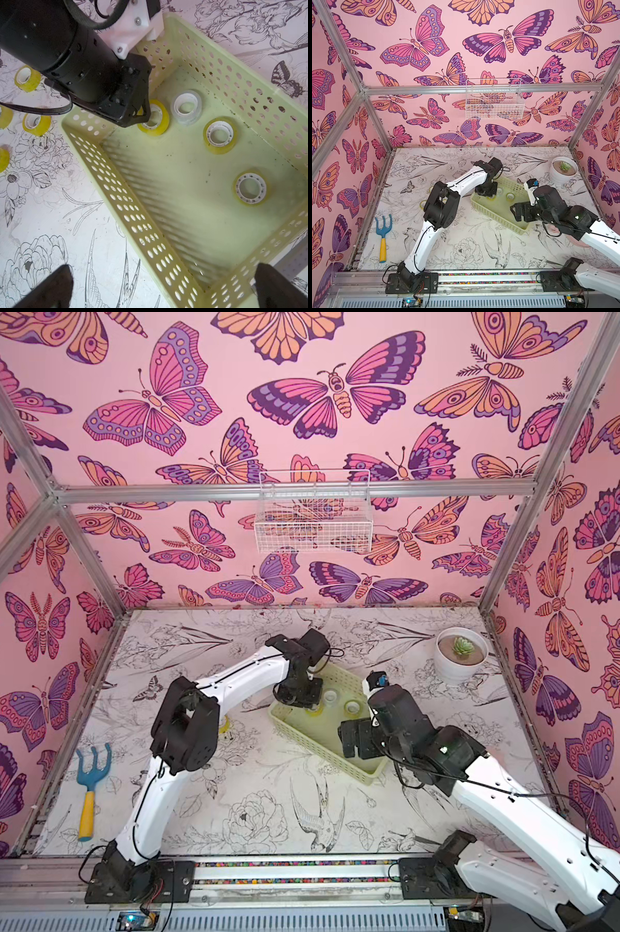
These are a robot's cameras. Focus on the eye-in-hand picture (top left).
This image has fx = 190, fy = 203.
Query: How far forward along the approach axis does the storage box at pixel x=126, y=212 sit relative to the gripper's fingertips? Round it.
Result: 13 cm along the approach axis.
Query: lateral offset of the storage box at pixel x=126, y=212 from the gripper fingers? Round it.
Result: Something like 5 cm left.
